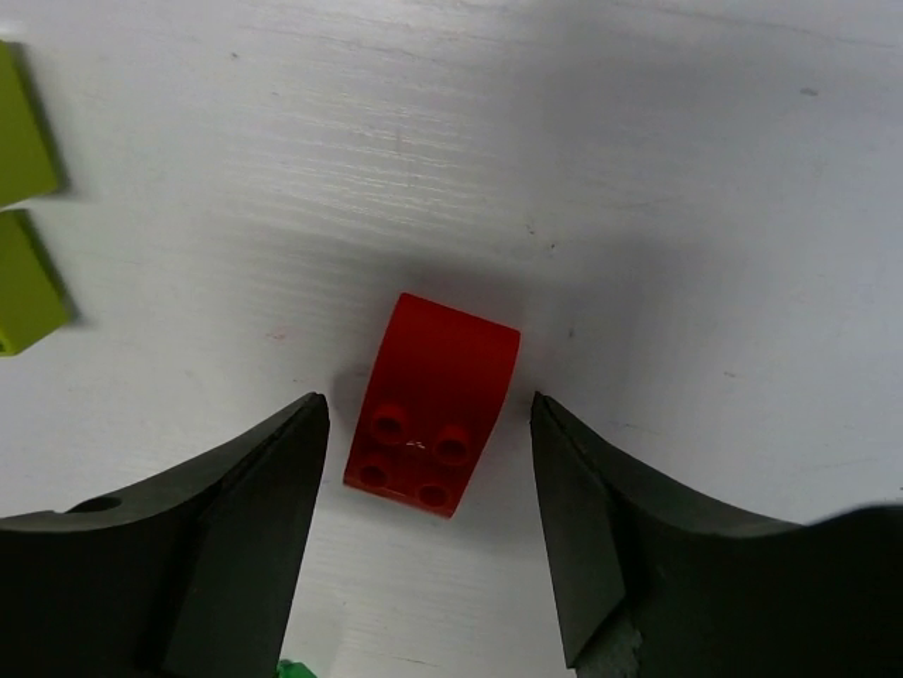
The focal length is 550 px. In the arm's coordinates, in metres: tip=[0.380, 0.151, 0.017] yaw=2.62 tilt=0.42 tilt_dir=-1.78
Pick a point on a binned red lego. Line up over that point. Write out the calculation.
Binned red lego: pixel (443, 367)
Spot straight below the gripper: (428, 408)
Offset right in the image ≈ 0.006 m
Offset up in the image ≈ 0.020 m
Image right, in the arm's axes = (cos(yaw), sin(yaw)) = (cos(2.62), sin(2.62)) = (-0.867, 0.498)
Image up, in the arm's axes = (-sin(yaw), cos(yaw)) = (-0.498, -0.867)
Move = offset right × image right + offset up × image up = 0.006 × (-0.867, 0.498) + 0.020 × (-0.498, -0.867) = (-0.015, -0.014) m
Goal = tip + move = (0.380, 0.151) + (-0.015, -0.014) = (0.365, 0.137) m
Distance to move = √((-0.015)² + (-0.014)²) = 0.021 m
Already lined up (within 0.02 m)? 0.021 ≥ 0.02, so no
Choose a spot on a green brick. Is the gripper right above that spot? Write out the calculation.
Green brick: pixel (33, 310)
Spot straight below the gripper: (428, 408)
Offset right in the image ≈ -0.102 m
Offset up in the image ≈ 0.027 m
Image right, in the arm's axes = (cos(yaw), sin(yaw)) = (cos(2.62), sin(2.62)) = (-0.867, 0.498)
Image up, in the arm's axes = (-sin(yaw), cos(yaw)) = (-0.498, -0.867)
Move = offset right × image right + offset up × image up = -0.102 × (-0.867, 0.498) + 0.027 × (-0.498, -0.867) = (0.075, -0.074) m
Goal = tip + move = (0.380, 0.151) + (0.075, -0.074) = (0.455, 0.077) m
Distance to move = √(0.075² + (-0.074)²) = 0.105 m
Lined up (within 0.02 m)? 0.105 ≥ 0.02, so no
